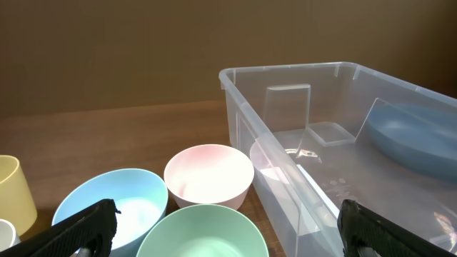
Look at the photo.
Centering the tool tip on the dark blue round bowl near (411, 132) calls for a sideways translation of 11.0 inches to the right.
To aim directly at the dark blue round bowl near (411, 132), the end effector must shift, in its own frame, down.
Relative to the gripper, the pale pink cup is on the left.
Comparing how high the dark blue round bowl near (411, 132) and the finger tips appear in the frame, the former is higher.
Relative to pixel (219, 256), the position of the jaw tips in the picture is higher.
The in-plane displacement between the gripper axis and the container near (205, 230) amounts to 1.0 inches to the left and 5.7 inches down.
